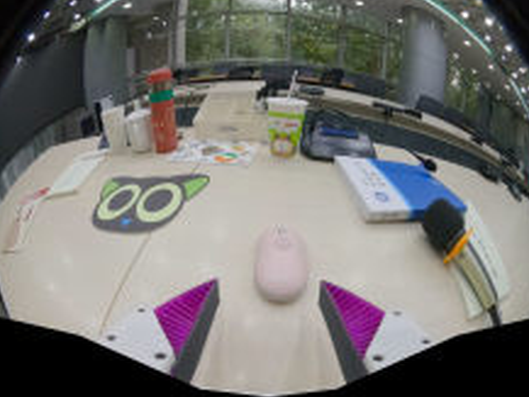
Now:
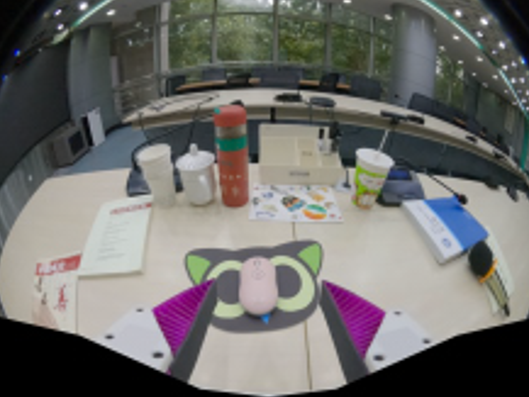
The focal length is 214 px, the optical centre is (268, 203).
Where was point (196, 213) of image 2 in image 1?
[133, 157]
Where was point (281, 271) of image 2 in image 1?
[159, 193]
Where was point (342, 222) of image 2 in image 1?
[248, 166]
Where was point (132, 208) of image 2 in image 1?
[95, 156]
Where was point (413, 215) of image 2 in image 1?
[343, 168]
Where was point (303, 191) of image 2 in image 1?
[229, 144]
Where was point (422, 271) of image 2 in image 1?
[330, 222]
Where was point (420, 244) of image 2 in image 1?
[342, 196]
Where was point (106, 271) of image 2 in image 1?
[59, 192]
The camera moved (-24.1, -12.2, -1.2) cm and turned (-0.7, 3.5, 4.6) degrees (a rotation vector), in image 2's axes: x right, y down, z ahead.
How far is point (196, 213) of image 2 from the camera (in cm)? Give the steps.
Same point in image 1: (133, 157)
Lens distortion: too large to triangulate
Estimated depth ≈ 47.2 cm
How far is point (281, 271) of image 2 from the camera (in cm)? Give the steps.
Same point in image 1: (159, 193)
Lens distortion: too large to triangulate
Estimated depth ≈ 35.3 cm
